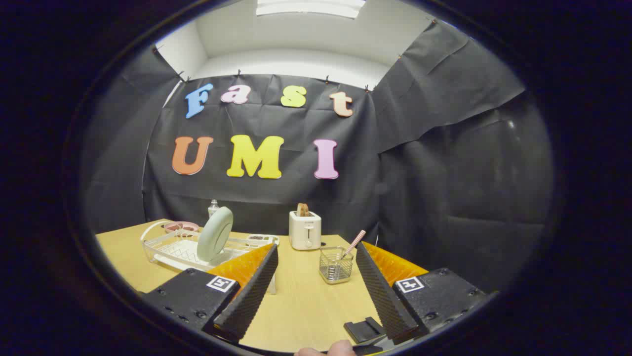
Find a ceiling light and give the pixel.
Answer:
[310, 7]

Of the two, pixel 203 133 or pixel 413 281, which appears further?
pixel 203 133

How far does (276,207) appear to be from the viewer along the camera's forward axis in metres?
0.94

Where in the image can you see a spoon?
(354, 243)

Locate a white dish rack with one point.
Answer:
(173, 249)

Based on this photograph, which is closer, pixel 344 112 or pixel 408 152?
pixel 408 152

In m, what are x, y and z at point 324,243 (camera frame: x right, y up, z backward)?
(0.017, -0.343, -0.718)

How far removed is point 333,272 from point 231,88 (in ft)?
4.86

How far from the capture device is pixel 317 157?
1072mm

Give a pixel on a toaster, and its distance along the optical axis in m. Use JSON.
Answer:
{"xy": [305, 230], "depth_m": 0.627}

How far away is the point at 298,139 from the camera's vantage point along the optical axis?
41.62 inches

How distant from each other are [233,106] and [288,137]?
1.744 ft

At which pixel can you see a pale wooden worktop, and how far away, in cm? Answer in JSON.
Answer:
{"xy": [300, 297], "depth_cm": 27.0}

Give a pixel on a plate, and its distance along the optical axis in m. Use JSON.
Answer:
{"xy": [215, 233], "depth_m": 0.293}

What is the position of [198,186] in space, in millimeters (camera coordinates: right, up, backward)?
(-783, -34, -799)

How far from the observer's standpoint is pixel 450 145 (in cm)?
49.0

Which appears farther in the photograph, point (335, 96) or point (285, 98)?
point (335, 96)

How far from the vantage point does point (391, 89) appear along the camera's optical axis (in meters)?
0.89

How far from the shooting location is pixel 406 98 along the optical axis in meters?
0.75

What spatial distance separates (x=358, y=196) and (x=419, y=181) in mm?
486

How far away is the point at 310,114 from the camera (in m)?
1.11

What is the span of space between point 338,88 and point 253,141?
0.95m

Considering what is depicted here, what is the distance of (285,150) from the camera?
1.02m
